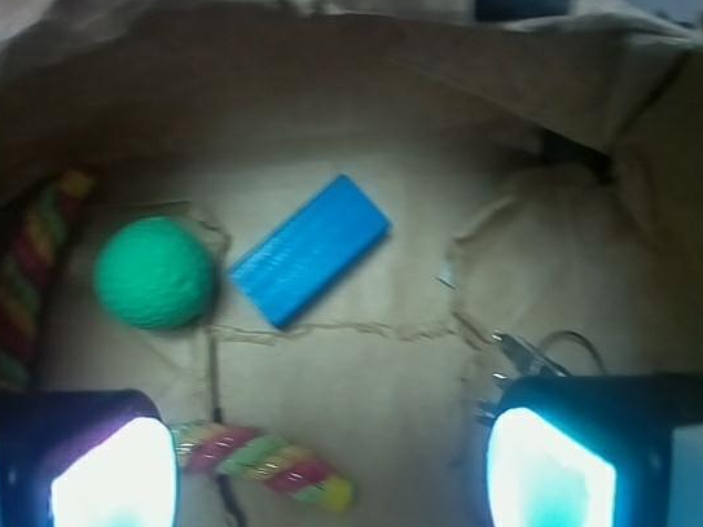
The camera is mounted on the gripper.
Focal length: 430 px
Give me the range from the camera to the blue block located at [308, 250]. 6.6 inches
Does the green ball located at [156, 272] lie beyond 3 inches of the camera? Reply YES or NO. YES
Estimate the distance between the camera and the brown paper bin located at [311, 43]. 5.5 inches
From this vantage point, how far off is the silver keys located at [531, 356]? 7.1 inches
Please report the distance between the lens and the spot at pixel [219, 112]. 6.6 inches
